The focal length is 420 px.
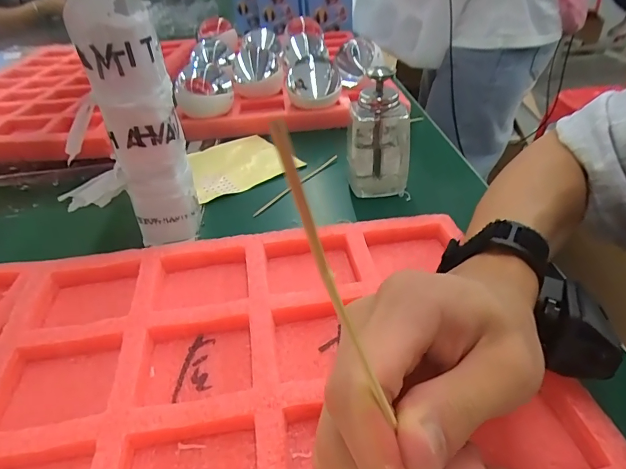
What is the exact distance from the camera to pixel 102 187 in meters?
0.342

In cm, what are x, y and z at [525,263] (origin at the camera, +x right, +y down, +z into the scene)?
(10.9, 1.5, 21.4)

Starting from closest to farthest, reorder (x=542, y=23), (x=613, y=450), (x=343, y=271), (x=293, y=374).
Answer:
(x=613, y=450) < (x=293, y=374) < (x=343, y=271) < (x=542, y=23)

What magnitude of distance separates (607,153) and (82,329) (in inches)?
15.29

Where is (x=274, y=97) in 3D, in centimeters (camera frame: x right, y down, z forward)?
(-5.8, -20.7, 63.0)

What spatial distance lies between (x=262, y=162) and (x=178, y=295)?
0.830 ft

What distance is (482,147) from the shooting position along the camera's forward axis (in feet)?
3.191

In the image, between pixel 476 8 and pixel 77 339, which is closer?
pixel 77 339

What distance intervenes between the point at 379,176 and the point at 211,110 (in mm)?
279

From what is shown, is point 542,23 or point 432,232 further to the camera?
point 542,23

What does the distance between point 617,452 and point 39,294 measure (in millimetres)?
353

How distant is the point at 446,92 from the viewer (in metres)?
0.926

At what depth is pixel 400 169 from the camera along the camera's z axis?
0.445 m

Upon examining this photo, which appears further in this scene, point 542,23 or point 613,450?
point 542,23

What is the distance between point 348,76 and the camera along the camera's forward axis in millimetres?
634

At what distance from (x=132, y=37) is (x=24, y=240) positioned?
382 mm

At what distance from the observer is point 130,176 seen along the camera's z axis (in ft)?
1.136

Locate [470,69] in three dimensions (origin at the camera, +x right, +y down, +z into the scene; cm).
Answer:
(32.5, -34.1, 86.3)

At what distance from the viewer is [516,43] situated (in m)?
0.847

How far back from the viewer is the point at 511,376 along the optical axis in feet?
0.457

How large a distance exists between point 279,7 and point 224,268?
3.125 ft

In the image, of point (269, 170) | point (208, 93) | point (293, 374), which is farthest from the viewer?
point (208, 93)

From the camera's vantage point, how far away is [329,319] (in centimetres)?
28.3
